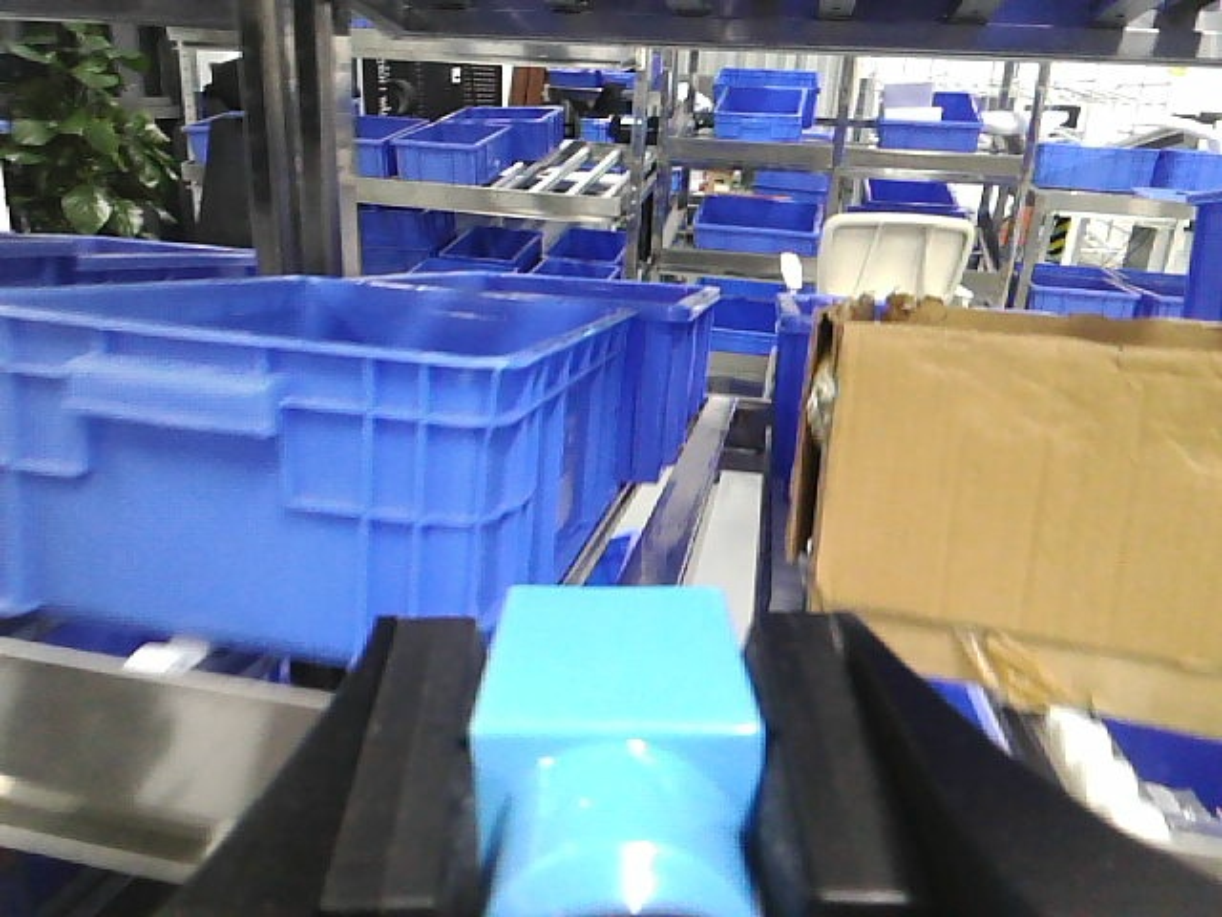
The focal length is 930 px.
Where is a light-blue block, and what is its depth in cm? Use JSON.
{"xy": [617, 730], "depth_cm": 9.1}
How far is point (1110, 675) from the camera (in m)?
0.487
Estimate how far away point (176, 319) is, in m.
0.675
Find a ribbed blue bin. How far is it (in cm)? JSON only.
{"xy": [270, 463], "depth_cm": 44.0}
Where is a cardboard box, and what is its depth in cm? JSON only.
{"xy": [1016, 472], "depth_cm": 47.5}
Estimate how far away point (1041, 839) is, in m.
0.071
